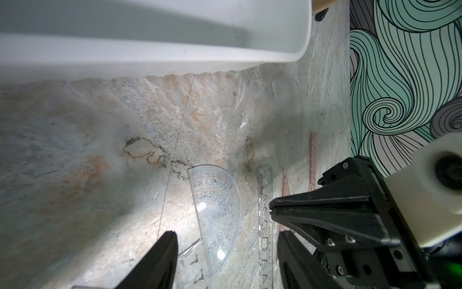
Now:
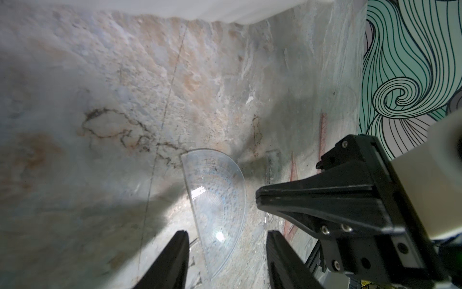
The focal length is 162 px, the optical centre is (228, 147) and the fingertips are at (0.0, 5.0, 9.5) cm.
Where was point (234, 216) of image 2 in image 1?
[231, 222]
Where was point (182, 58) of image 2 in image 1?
[191, 98]
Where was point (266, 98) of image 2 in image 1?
[257, 123]
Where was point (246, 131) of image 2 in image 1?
[240, 150]
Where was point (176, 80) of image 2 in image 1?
[186, 114]
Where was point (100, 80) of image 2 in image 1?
[136, 118]
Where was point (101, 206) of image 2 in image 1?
[132, 207]
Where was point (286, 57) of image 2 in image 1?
[273, 89]
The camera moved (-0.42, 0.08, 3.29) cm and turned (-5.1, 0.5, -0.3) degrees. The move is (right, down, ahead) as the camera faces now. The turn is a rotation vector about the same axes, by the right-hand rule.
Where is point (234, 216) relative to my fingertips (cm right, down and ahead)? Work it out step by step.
In image 1: (231, 222)
Lens distortion: small, but non-square pixels can throw off triangulation
Depth ≈ 14.9 cm
Right of the camera ≈ 0.6 cm
Down from the camera ≈ 6.0 cm
From the fingertips = (right, down, depth) − fingertips = (0.6, 6.0, 14.9) − (0.0, 5.0, 9.5) = (0.6, 1.0, 5.4) cm
Is that point where the fingertips would close? no
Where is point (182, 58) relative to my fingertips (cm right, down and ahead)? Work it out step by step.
In image 1: (191, 98)
Lens distortion: small
Corrected for the turn = (191, 98) rotated by (5.1, -0.5, 0.3) degrees = (189, 81)
Parallax in y = 81 − 58 = 23 px
Pixels from centre = 81 − 147 = -66 px
Depth = (focal length × move down − pixels from centre × move ahead) / parallax = (162 × 0.08 − (-66) × 3.29) / 23 = (12.96 − (-217.14)) / 23 = 230.1 / 23 = 10.0 cm
Right of the camera ≈ -2.8 cm
Down from the camera ≈ -5.1 cm
From the fingertips = (right, down, depth) − fingertips = (-2.8, -5.1, 10.0) − (0.0, 5.0, 9.5) = (-2.8, -10.1, 0.5) cm
Is that point where the fingertips would close? no
